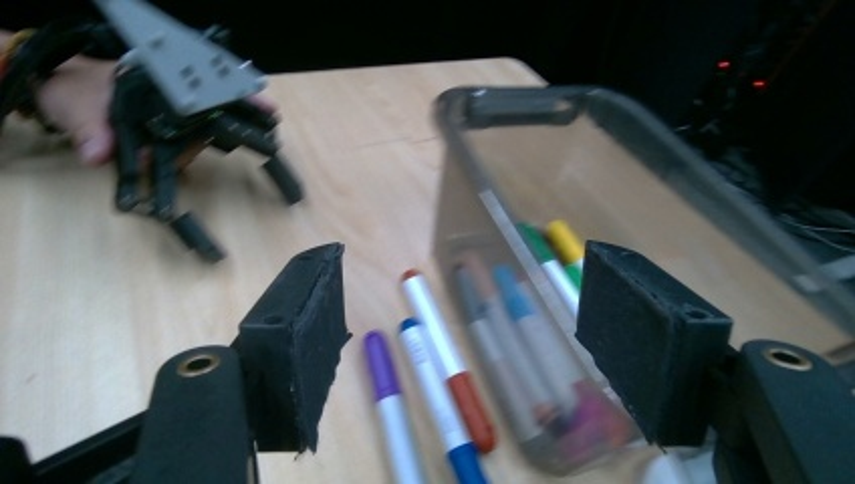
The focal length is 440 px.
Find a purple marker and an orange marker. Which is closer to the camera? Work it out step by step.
Purple marker: pixel (404, 460), depth ≈ 23.7 cm
Orange marker: pixel (450, 361), depth ≈ 28.0 cm
Compare the depths: 23.7 < 28.0
Closer: purple marker
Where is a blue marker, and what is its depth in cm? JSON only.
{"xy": [460, 450], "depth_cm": 24.4}
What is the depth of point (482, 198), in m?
0.221
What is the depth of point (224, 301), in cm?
29.8
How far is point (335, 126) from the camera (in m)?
0.457
